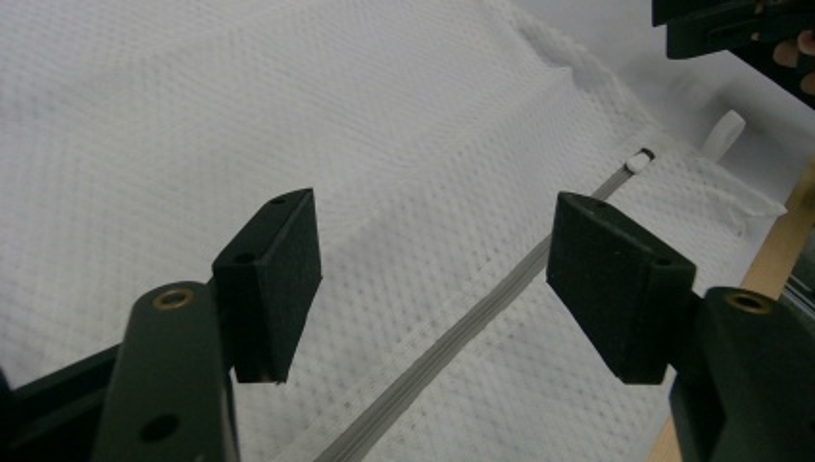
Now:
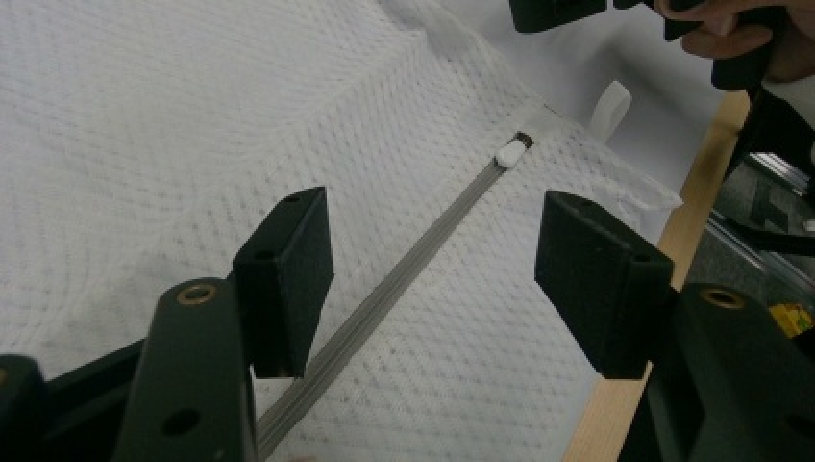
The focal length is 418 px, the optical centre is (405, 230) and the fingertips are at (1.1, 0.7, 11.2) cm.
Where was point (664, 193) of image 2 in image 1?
[769, 202]
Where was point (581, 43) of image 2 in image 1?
[699, 89]
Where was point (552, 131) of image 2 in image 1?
[670, 150]
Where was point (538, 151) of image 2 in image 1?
[659, 163]
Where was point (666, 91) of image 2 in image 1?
[772, 132]
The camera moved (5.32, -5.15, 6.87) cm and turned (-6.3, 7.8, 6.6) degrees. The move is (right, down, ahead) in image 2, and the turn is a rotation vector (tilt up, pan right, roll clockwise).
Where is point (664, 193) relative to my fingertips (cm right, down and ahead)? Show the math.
In image 1: (769, 202)
Lens distortion: small
Corrected for the turn = (769, 202) rotated by (6.3, -7.8, -6.6) degrees = (677, 125)
Disparity in y = 125 - 193 = -68 px
Pixels from centre = 125 - 230 = -105 px
Depth = (focal length * move down - pixels from centre * move ahead) / disparity = (418 * (-5.15) - (-105) * 6.87) / (-68) = (-2152.7 - (-721.35)) / (-68) = -1431.35 / (-68) = 21.0 cm
Right of the camera = (x - centre x) * depth / focal length = (664 - 405) * 21.0 / 418 = 13.0 cm
Down from the camera = (y - centre y) * depth / focal length = (193 - 230) * 21.0 / 418 = -1.9 cm
Offset = (right, down, depth) - fingertips = (13.0, -1.9, 21.0) - (1.1, 0.7, 11.2) = (11.9, -2.6, 9.8) cm
Between the fingers? no
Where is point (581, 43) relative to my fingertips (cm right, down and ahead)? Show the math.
In image 1: (699, 89)
Lens distortion: small, but the shift is too small to rely on once the turn is undone
Estimated depth ≈ 28.9 cm
Right of the camera ≈ 12.3 cm
Down from the camera ≈ -13.1 cm
Offset = (right, down, depth) - fingertips = (12.3, -13.1, 28.9) - (1.1, 0.7, 11.2) = (11.2, -13.8, 17.7) cm
Between the fingers? no
